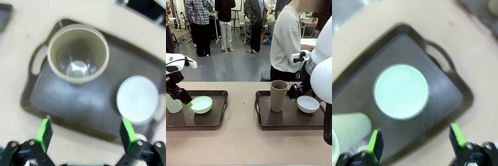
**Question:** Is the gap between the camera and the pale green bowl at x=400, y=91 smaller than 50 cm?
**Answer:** Yep

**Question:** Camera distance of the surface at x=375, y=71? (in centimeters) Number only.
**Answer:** 32.4

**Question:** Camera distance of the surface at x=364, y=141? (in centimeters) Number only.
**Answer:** 30.8

